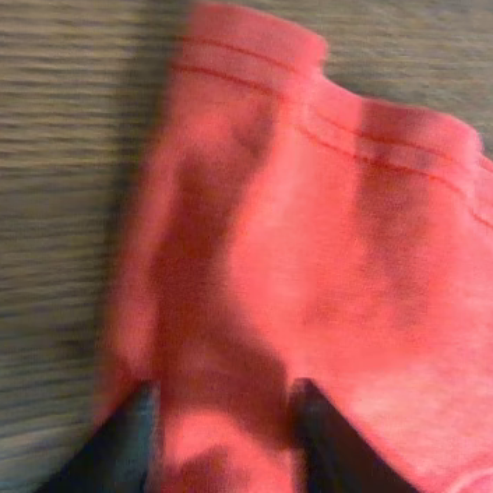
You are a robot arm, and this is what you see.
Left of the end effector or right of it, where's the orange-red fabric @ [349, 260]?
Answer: right
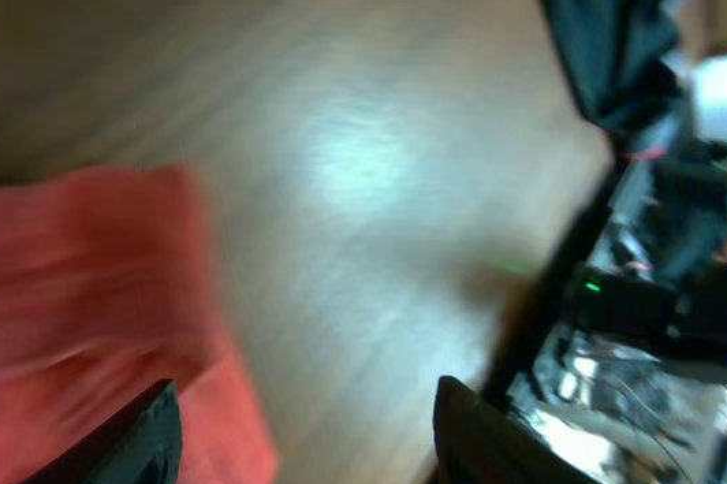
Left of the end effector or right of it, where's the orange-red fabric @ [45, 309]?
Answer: left
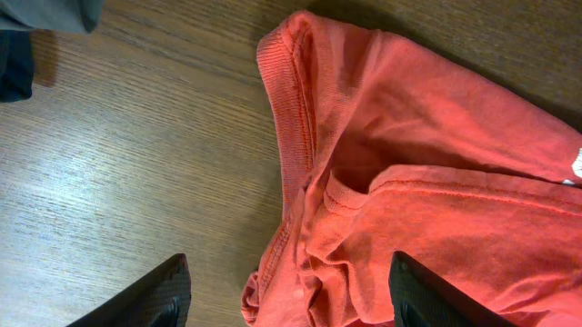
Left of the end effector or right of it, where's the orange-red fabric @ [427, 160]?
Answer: right
